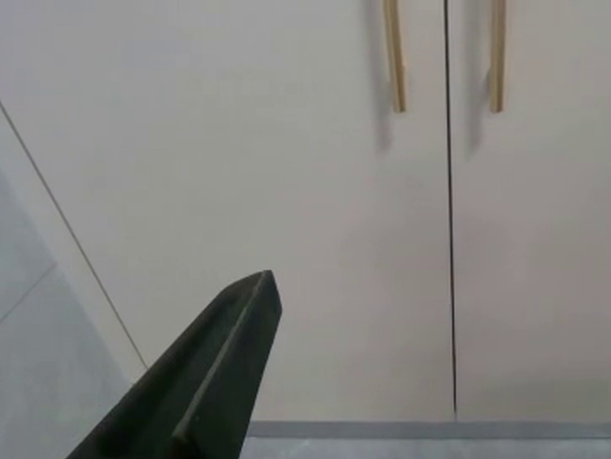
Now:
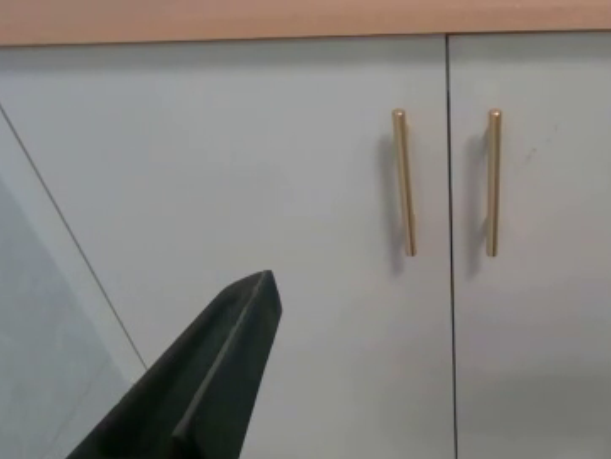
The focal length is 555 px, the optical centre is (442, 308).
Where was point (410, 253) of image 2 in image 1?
[399, 111]
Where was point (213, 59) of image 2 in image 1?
out of view
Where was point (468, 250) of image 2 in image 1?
[468, 113]
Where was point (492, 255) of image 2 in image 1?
[496, 113]
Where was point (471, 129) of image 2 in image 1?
out of view
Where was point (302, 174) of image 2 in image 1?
[269, 3]
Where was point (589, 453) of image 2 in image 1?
[605, 389]
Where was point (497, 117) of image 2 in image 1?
out of view
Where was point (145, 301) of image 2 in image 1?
[92, 185]
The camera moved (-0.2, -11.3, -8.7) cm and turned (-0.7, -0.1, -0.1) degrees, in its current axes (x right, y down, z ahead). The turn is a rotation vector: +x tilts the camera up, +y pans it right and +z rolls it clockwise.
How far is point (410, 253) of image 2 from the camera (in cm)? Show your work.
In image 1: (399, 111)
Lens distortion: small
With the camera's turn undone = (399, 111) rotated by (0.7, 0.1, 0.1) degrees = (400, 103)
Shift in y = 103 - 253 = -150 px
Pixels from centre = 103 - 308 = -205 px
Depth = (focal length * move down - pixels from centre * move ahead) / shift = (555 * (-11.3) - (-205) * (-8.7)) / (-150) = (-6271.5 - 1783.5) / (-150) = -8055 / (-150) = 53.7 cm
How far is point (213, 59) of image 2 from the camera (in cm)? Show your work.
In image 1: out of view, so can't triangulate
Depth by eye ≈ 42.9 cm
